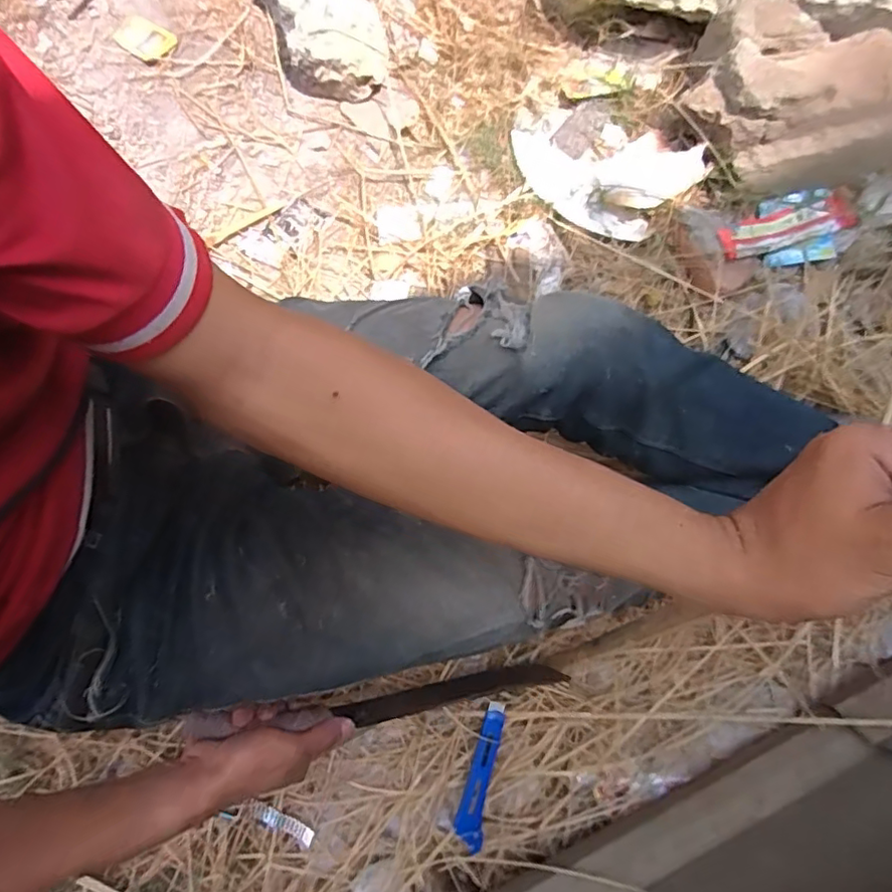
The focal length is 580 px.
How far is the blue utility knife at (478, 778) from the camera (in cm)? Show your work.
Opposite edges: (493, 702), (466, 851)
Actual size across the line of sight ≈ 16.7 cm
Size in the image = √((493 − 466)² + (851 − 702)²) = 151 px
Distance from the camera = focal length × actual size / size in the image = 580 × 16.7 / 151 = 64.1 cm
